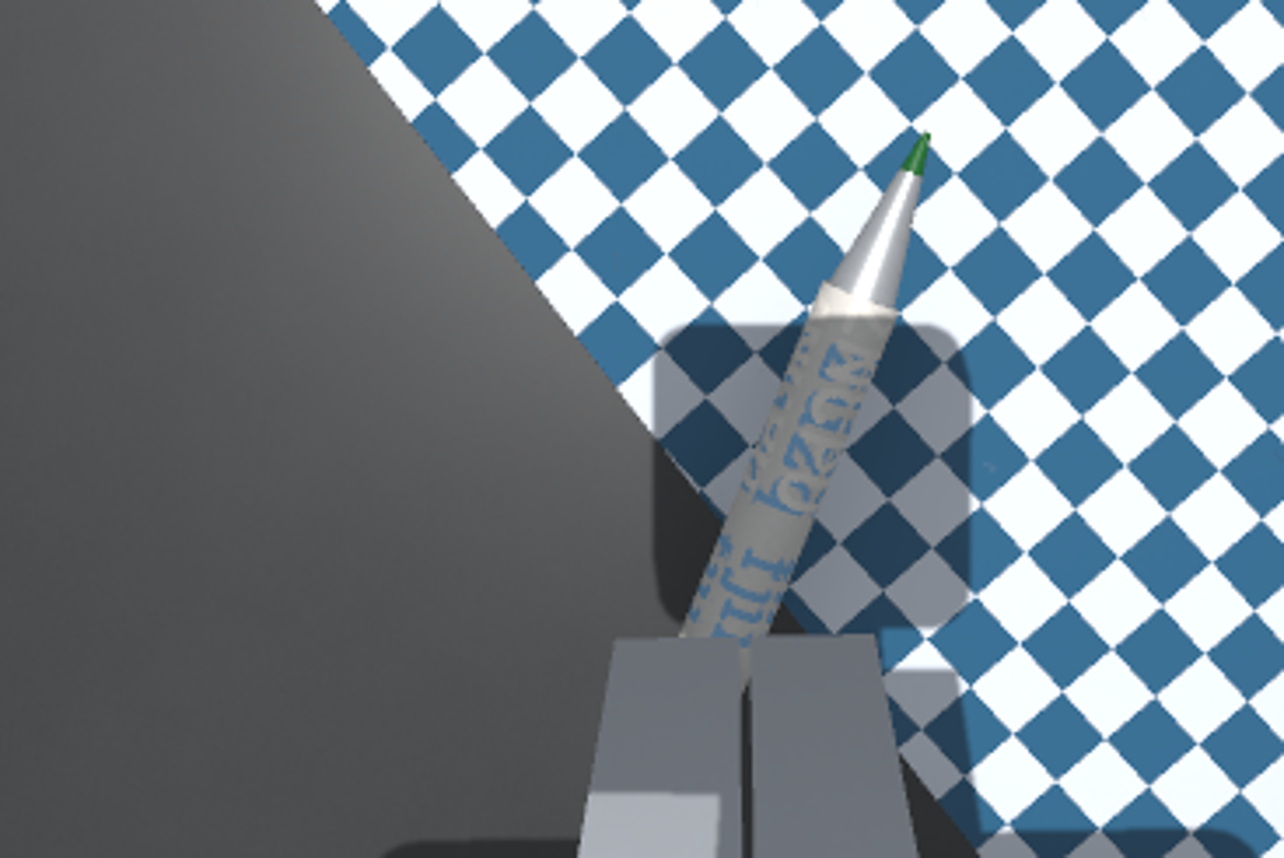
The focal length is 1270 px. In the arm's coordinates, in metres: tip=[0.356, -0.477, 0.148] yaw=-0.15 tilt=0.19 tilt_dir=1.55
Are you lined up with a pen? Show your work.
Pen: pixel (809, 425)
Going straight down, the gripper lands at: (755, 547)
Error right in the image ≈ 0.007 m
Error up in the image ≈ 0.015 m
Image right, in the arm's axes = (cos(yaw), sin(yaw)) = (cos(-0.15), sin(-0.15)) = (0.989, -0.149)
Image up, in the arm's axes = (-sin(yaw), cos(yaw)) = (0.149, 0.989)
Move = error right × image right + error up × image up = 0.007 × (0.989, -0.149) + 0.015 × (0.149, 0.989) = (0.009, 0.014) m
New position = tip + move = (0.356, -0.477) + (0.009, 0.014) = (0.365, -0.463) m
Distance to move = √(0.009² + 0.014²) = 0.017 m
Lined up (within 0.02 m)? 0.017 < 0.02, so yes
